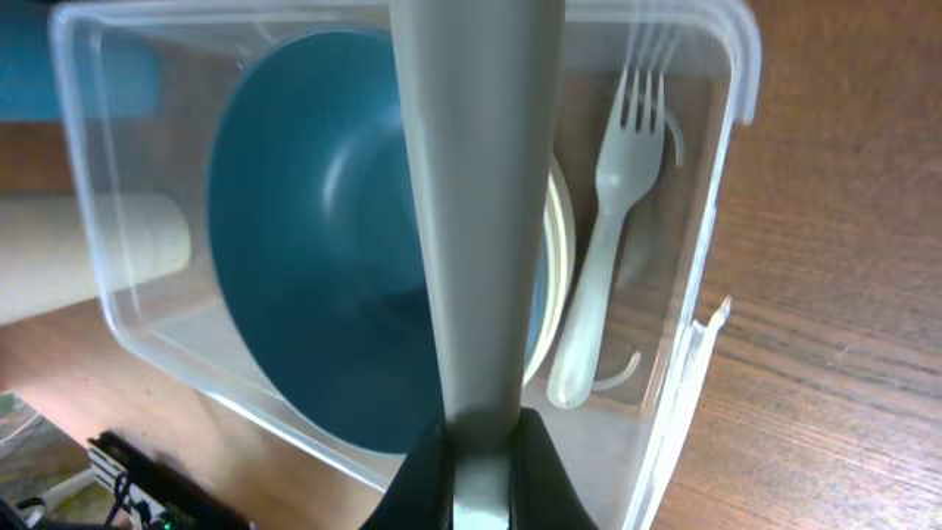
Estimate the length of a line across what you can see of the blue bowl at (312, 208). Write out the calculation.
Actual size ≈ 16.7 cm
Opposite edges: (286, 44), (343, 439)
Apparent size = √((343 − 286)² + (439 − 44)²) = 399 px
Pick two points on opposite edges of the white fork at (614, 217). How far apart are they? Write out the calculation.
Actual size ≈ 16.6 cm
Opposite edges: (565, 406), (653, 72)
Apparent size = √((653 − 565)² + (406 − 72)²) = 345 px
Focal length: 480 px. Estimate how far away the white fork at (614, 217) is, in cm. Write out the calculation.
Depth = focal length × actual size / apparent size = 480 × 16.6 / 345 = 23.1 cm
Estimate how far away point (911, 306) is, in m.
0.176
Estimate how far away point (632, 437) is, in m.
0.245
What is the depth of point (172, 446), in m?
0.508
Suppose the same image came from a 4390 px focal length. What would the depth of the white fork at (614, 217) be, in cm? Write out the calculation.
Depth = focal length × actual size / apparent size = 4390 × 16.6 / 345 = 211.2 cm
